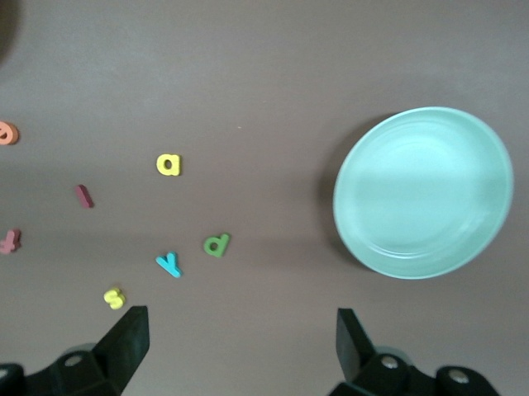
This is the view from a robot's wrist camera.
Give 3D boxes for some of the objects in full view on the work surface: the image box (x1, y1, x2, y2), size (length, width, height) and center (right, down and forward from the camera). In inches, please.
turquoise plate: [333, 107, 513, 279], [7.6, 7.6, 1.0], [7.0, -0.1, 14.5] in

